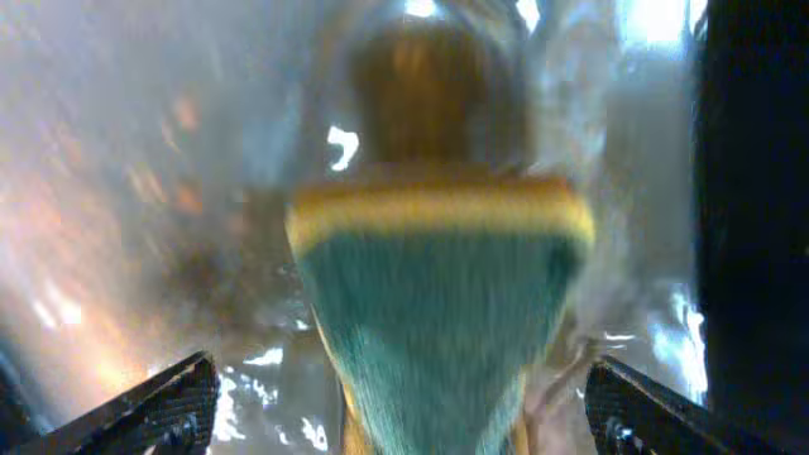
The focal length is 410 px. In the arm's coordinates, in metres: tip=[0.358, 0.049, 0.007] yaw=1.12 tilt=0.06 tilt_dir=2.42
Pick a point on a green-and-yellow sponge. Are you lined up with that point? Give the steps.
Green-and-yellow sponge: pixel (436, 317)
Going straight down, the gripper lands at: (399, 348)
Error right in the image ≈ 0.007 m
Error up in the image ≈ 0.025 m
Image right, in the arm's axes = (cos(yaw), sin(yaw)) = (cos(1.12), sin(1.12)) = (0.436, 0.900)
Image up, in the arm's axes = (-sin(yaw), cos(yaw)) = (-0.900, 0.436)
Move = error right · image right + error up · image up = 0.007 · (0.436, 0.900) + 0.025 · (-0.900, 0.436) = (-0.019, 0.017) m
Target = tip + move = (0.358, 0.049) + (-0.019, 0.017) = (0.339, 0.066) m
Distance to move = √((-0.019)² + 0.017²) = 0.025 m
Lined up (within 0.02 m)? 0.025 ≥ 0.02, so no
